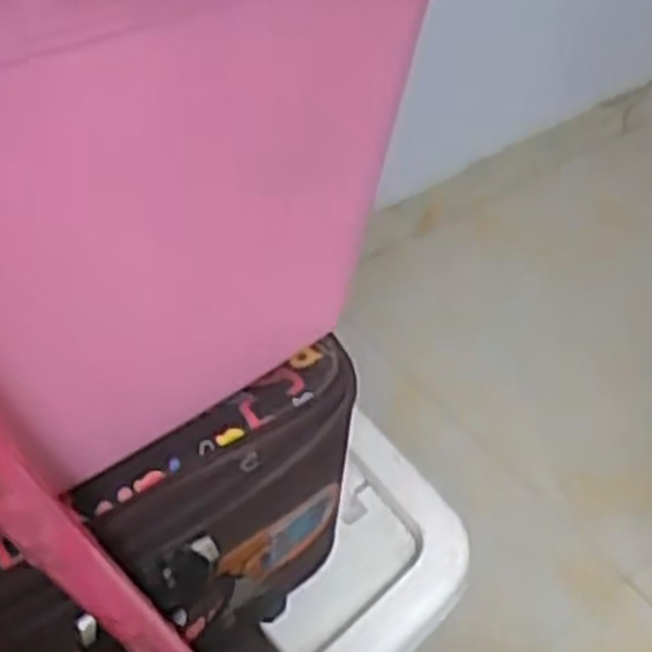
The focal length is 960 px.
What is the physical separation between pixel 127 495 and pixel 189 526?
0.042 metres

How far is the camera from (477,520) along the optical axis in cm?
115.9

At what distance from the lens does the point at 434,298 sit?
1564 mm

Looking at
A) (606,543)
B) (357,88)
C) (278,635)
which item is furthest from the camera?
(606,543)

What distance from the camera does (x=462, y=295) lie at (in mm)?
1600

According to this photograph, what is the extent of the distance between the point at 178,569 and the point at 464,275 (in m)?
1.161

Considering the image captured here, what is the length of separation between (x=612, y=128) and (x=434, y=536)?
137.4cm

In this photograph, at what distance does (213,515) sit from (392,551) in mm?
233

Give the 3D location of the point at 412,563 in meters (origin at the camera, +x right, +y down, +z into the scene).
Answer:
(0.063, 0.170, 0.703)

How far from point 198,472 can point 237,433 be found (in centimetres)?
2.9

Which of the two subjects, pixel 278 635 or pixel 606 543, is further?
pixel 606 543

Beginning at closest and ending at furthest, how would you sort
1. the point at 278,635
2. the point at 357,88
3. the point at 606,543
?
the point at 357,88 → the point at 278,635 → the point at 606,543

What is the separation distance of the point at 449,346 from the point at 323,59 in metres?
1.122

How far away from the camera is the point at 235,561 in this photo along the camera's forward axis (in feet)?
1.875

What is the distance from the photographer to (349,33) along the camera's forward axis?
0.418 metres

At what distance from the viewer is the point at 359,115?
0.489 metres

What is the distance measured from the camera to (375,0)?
0.408 m

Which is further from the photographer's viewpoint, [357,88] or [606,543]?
[606,543]

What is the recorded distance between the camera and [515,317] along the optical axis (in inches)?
64.27

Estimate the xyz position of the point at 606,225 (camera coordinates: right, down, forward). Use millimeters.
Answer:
(550, -197, 1842)

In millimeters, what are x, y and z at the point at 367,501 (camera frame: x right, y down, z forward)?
(32, 132, 743)

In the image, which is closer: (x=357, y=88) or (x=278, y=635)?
(x=357, y=88)

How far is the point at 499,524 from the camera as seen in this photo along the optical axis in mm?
1160
